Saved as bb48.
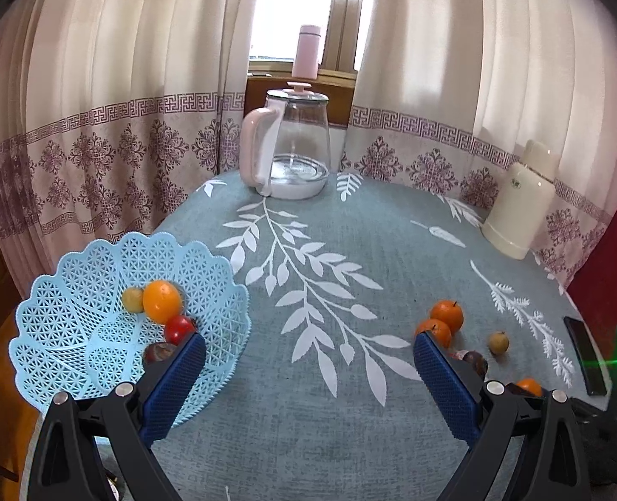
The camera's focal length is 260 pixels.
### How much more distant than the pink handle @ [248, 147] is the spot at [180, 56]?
0.078 metres behind.

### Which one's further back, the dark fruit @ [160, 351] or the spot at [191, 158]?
The spot at [191, 158] is further.

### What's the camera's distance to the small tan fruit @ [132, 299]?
0.207 metres.

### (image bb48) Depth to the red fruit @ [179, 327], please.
The depth is 0.190 metres.

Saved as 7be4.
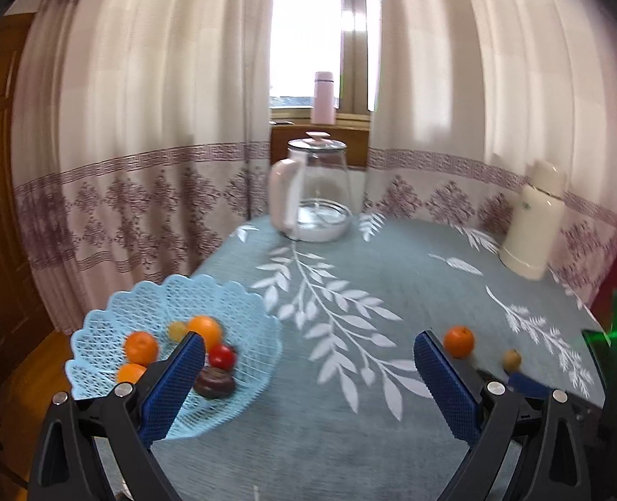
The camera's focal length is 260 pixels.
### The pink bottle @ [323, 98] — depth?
Close to 0.629 metres.

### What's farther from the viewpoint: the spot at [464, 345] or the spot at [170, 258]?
I think the spot at [170, 258].

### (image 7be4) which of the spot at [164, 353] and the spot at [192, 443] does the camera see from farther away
Probably the spot at [164, 353].

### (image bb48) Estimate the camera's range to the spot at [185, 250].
Maybe 0.245 metres.

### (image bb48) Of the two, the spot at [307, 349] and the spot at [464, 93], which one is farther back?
The spot at [464, 93] sits farther back.

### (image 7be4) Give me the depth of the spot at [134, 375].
About 0.177 metres.

